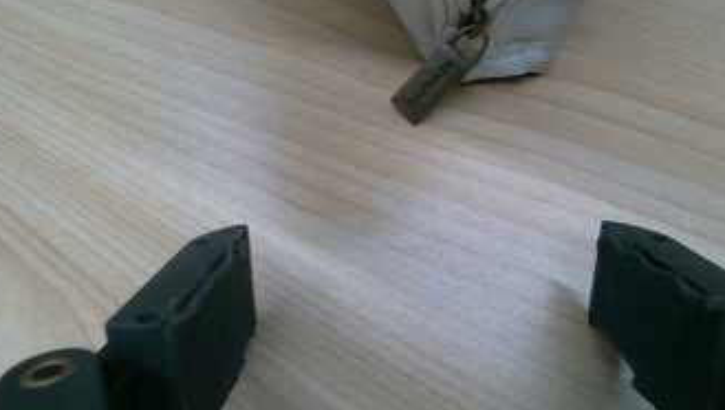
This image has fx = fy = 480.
<question>Check whether the distance from the camera to pixel x=426, y=128 exceeds 30 cm. True or false?</question>
<answer>false</answer>
<question>How far from the camera would you say pixel x=243, y=58 is?</question>
<answer>15.1 cm</answer>
<question>Pixel x=435, y=7 is how far from the camera?</question>
<answer>11.8 cm</answer>
